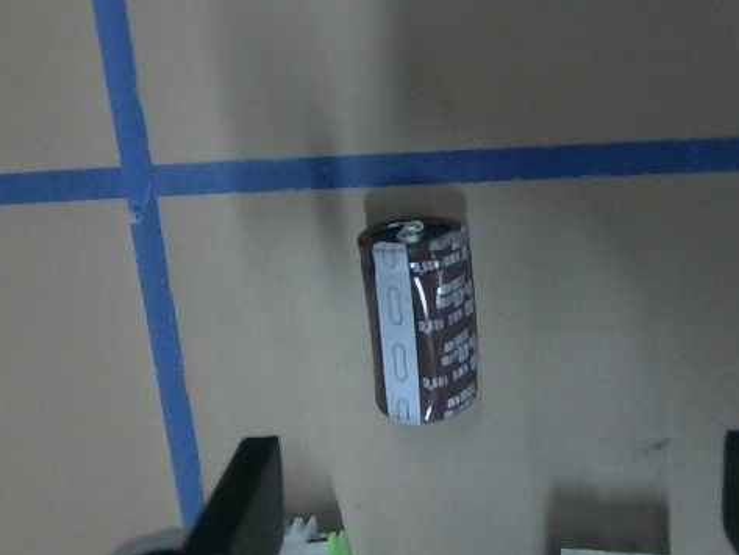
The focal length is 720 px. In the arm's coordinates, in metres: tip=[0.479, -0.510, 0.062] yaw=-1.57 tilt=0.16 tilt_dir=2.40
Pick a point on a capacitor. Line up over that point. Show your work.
Capacitor: pixel (419, 321)
Spot straight below the gripper: (502, 337)
Error right in the picture ≈ -0.020 m
Error up in the picture ≈ 0.017 m
Picture right, in the arm's axes = (cos(yaw), sin(yaw)) = (cos(-1.57), sin(-1.57)) = (0.001, -1.000)
Picture up, in the arm's axes = (-sin(yaw), cos(yaw)) = (1.000, 0.001)
Move = error right × picture right + error up × picture up = -0.020 × (0.001, -1.000) + 0.017 × (1.000, 0.001) = (0.017, 0.020) m
Target = tip + move = (0.479, -0.510) + (0.017, 0.020) = (0.496, -0.490) m
Length of the move = √(0.017² + 0.020²) = 0.026 m
Lined up already (within 0.02 m)? 0.026 ≥ 0.02, so no
